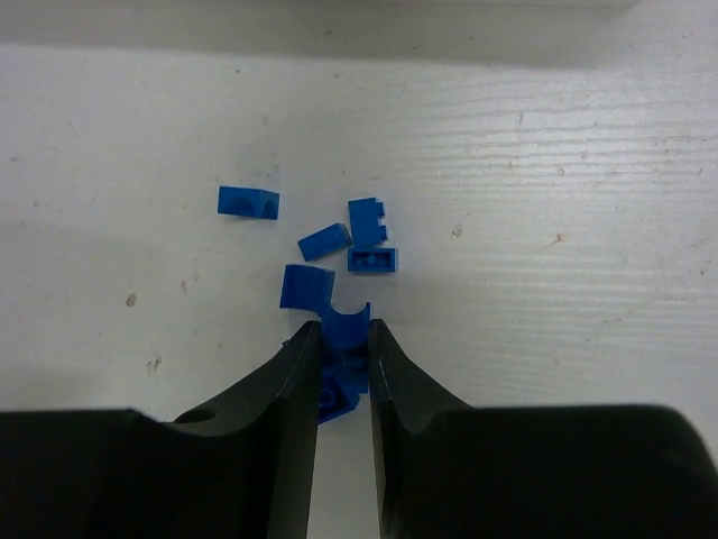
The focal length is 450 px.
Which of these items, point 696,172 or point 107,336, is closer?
point 696,172

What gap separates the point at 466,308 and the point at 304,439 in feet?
0.257

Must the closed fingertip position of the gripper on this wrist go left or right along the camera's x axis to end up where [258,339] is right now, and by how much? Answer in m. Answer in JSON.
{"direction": "left", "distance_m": 0.033}

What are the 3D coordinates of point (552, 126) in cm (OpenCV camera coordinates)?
(6.2, -4.7, 14.2)

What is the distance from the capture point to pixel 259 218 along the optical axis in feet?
0.535

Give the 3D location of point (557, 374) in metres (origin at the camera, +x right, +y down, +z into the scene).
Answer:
(0.065, 0.034, 0.147)

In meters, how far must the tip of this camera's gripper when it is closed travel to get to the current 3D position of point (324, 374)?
0.018

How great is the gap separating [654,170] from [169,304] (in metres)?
0.176

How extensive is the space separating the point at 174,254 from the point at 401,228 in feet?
0.289

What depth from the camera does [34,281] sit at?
184mm

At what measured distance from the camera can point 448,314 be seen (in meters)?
0.153

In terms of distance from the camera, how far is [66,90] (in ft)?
0.573

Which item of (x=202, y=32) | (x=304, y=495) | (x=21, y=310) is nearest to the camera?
(x=304, y=495)

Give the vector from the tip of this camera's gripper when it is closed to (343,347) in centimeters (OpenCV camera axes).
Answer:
(-0.1, 0.6, 0.1)

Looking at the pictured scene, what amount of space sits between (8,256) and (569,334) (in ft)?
0.733

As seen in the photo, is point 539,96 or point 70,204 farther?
point 70,204

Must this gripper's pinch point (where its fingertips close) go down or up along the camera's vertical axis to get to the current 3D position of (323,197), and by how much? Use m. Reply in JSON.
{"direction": "up", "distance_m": 0.046}

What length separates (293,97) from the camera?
0.517 ft

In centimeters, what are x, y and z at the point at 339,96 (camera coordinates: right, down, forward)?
(-0.8, -6.2, 15.4)

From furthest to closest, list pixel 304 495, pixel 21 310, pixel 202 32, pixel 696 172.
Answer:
pixel 21 310 > pixel 202 32 > pixel 696 172 > pixel 304 495

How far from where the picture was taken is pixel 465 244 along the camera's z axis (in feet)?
0.492

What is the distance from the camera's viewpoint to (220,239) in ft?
0.547

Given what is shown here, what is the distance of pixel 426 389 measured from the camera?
0.087m

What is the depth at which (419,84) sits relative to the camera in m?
0.149

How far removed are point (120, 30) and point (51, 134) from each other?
5.0cm

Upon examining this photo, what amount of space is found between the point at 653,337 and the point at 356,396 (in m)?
0.100

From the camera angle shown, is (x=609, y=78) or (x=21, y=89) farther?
(x=21, y=89)
